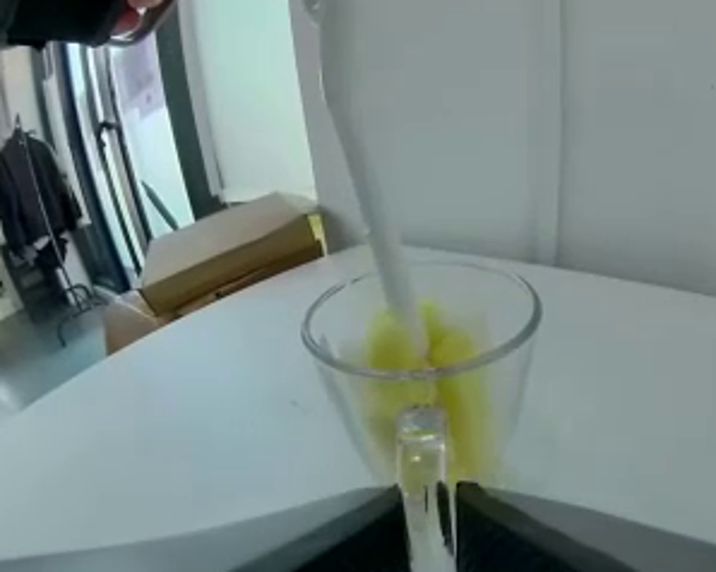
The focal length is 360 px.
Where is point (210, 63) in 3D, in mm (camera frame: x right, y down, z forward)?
(-523, -745, 1136)

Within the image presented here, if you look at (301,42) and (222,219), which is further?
(222,219)

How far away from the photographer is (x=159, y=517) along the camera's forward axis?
172mm

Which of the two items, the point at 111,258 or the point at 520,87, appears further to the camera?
the point at 111,258

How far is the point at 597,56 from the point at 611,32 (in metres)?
0.030

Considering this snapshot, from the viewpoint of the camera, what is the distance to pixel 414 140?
1.502 ft

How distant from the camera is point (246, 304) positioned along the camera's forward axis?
1.366 ft

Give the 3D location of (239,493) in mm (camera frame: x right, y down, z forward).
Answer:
(-69, 111, 182)

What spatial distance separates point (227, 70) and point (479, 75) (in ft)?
3.334

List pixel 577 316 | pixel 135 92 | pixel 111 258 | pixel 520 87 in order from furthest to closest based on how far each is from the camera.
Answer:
pixel 111 258, pixel 135 92, pixel 520 87, pixel 577 316

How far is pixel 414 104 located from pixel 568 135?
0.197 metres

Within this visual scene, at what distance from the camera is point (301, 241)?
522mm

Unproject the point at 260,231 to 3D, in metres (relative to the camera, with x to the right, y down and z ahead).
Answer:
(-0.137, -0.075, 0.514)

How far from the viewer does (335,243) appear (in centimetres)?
58.8

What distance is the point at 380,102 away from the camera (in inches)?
18.27

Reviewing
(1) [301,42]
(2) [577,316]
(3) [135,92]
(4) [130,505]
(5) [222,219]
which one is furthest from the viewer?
(3) [135,92]

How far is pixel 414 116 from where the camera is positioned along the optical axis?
44.4 centimetres

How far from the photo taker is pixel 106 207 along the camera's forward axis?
6.388 ft

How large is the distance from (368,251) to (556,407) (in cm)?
36.4

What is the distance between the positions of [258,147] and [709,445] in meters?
1.238

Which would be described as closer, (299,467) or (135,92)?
(299,467)

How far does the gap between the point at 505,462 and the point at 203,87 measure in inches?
57.49

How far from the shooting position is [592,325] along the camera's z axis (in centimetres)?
25.2
